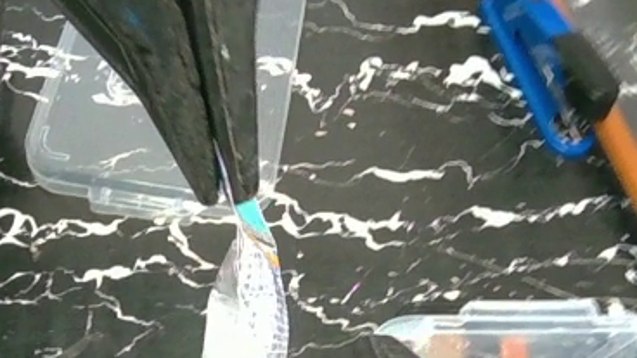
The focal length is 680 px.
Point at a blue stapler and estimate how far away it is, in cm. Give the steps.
Position in the image: (568, 85)
Edge pixels: (516, 77), (587, 41)
Apparent size = √((587 - 516)² + (77 - 41)²) = 80 px
True size ≈ 5.7 cm
Distance from the camera = focal length × true size / apparent size = 680 × 5.7 / 80 = 48.5 cm
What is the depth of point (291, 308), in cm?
43.1
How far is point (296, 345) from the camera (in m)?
0.421
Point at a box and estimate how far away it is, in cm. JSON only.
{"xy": [94, 146], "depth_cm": 47.1}
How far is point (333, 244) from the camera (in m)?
0.451
